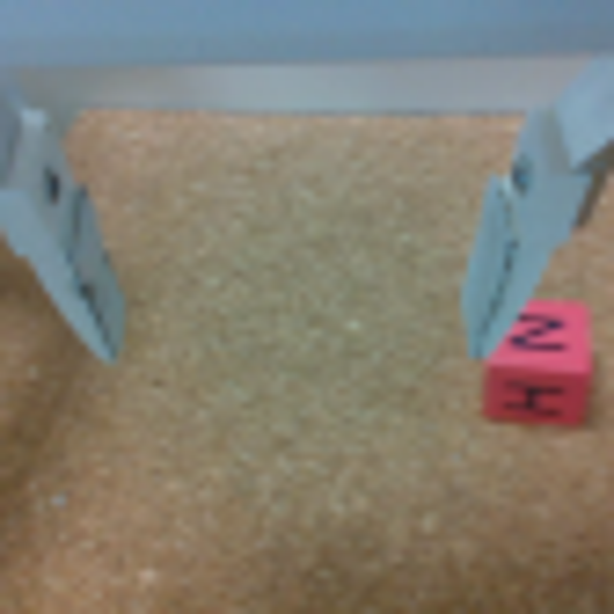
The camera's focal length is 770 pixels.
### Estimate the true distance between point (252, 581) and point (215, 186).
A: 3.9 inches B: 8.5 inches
B

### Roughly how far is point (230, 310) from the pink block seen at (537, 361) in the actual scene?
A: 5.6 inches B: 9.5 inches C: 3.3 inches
A

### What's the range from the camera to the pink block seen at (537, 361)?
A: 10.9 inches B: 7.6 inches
A

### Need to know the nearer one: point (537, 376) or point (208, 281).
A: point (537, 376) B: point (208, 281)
A

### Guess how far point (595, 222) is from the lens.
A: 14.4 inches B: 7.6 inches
A

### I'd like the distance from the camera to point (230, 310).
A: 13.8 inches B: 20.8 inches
A

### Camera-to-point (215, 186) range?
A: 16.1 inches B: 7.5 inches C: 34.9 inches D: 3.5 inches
A

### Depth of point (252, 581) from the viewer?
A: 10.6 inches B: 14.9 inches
A

